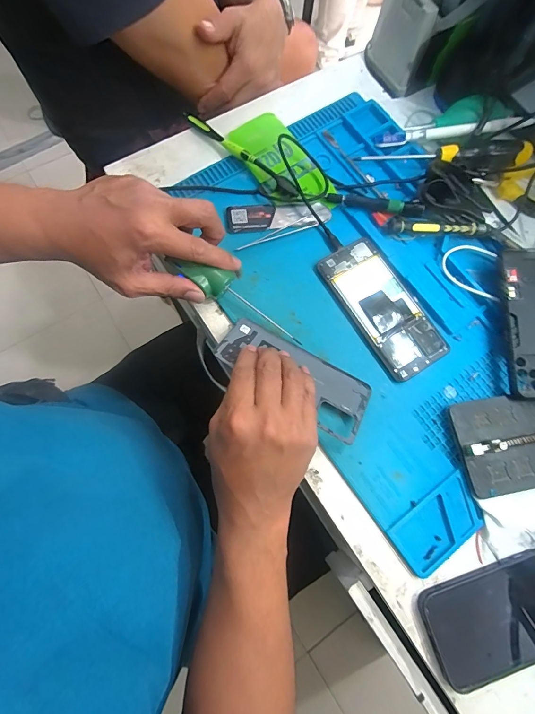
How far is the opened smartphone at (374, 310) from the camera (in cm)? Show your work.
Edge pixels: (339, 250), (425, 369)
True span parallel to the image plane ≈ 15.8 cm
Span in the image = sqrt((425 - 339)^2 + (369 - 250)^2) = 147 px
Focal length ≈ 340 px
Distance = focal length * true span / span in the image = 340 * 15.8 / 147 = 36.5 cm
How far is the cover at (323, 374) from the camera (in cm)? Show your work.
Edge pixels: (221, 340), (362, 418)
True span parallel to the image plane ≈ 15.9 cm
Span in the image = sqrt((362 - 221)^2 + (418 - 340)^2) = 161 px
Distance = focal length * true span / span in the image = 340 * 15.9 / 161 = 33.6 cm
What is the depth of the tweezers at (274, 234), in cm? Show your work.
Edge pixels: (234, 249), (317, 222)
True span parallel to the image plane ≈ 9.8 cm
Span in the image = sqrt((317 - 234)^2 + (249 - 222)^2) = 87 px
Distance = focal length * true span / span in the image = 340 * 9.8 / 87 = 38.3 cm
